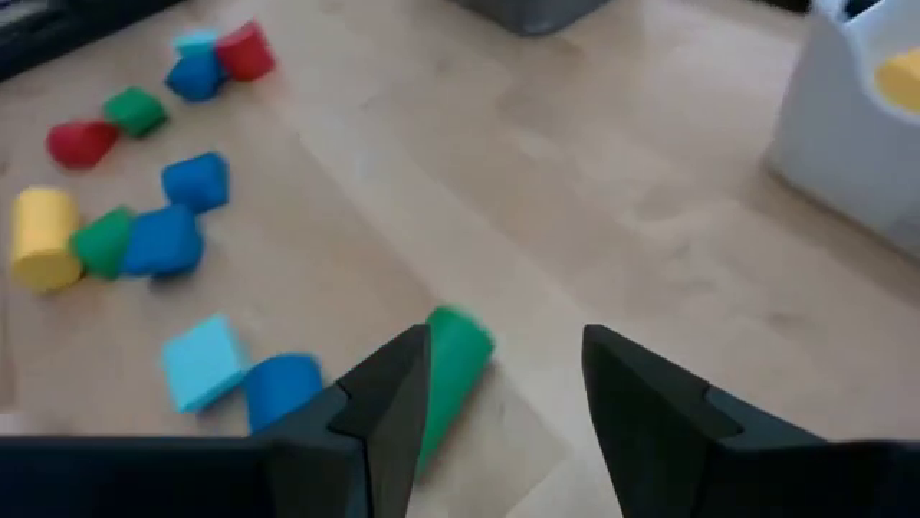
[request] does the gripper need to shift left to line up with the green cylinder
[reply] yes
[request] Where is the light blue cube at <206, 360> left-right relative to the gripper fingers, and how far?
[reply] left 0.121 metres
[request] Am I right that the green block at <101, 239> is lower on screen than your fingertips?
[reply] no
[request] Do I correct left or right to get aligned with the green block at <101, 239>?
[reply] left
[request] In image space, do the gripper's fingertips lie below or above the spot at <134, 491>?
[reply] above
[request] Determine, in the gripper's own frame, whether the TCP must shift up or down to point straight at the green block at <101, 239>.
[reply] down
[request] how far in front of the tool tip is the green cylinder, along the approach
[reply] 0.059 metres
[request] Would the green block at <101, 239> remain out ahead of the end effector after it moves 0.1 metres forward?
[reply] yes
